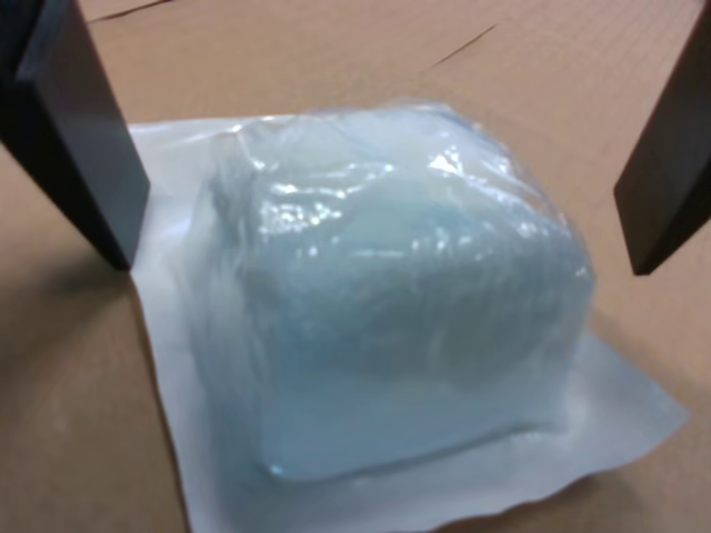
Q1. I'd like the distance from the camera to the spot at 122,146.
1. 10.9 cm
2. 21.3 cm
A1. 1

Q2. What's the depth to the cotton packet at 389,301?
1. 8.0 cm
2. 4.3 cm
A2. 1

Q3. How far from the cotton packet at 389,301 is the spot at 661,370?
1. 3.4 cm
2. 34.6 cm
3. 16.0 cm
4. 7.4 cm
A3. 4

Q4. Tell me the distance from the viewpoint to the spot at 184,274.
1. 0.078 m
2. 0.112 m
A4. 2

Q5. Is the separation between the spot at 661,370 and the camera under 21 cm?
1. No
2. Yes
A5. 2

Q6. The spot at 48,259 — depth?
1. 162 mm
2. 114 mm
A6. 2

